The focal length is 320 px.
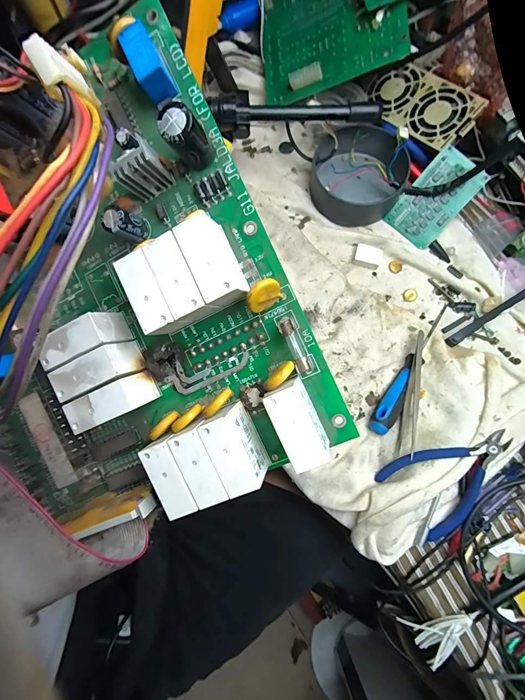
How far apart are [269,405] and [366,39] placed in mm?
437

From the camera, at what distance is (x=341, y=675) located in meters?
0.807

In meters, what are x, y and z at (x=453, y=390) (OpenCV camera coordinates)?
(0.188, 0.040, 0.316)

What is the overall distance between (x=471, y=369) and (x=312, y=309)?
0.562 ft

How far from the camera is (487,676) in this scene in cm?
28.2

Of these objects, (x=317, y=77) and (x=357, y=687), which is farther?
(x=357, y=687)

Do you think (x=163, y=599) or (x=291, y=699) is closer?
(x=163, y=599)

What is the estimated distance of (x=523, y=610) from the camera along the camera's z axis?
288 mm

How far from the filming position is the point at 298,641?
857 millimetres

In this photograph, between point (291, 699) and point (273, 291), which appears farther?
point (291, 699)

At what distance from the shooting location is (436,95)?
0.359 metres

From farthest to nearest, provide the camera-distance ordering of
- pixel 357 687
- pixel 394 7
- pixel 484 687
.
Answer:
pixel 357 687
pixel 394 7
pixel 484 687

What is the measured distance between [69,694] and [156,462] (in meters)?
0.278

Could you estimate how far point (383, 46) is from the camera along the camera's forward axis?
1.111ft

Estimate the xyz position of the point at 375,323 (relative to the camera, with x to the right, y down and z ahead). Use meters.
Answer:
(0.121, -0.028, 0.341)

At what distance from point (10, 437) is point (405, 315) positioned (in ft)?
1.151

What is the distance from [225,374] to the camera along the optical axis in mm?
135

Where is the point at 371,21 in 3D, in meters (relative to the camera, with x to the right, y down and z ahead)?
(0.115, -0.346, 0.338)

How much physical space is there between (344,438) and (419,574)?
27.4cm

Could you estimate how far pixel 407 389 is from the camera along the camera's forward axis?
0.320 meters

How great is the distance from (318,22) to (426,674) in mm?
979

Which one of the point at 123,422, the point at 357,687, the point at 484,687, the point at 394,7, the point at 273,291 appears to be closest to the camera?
the point at 273,291

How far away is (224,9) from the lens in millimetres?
415
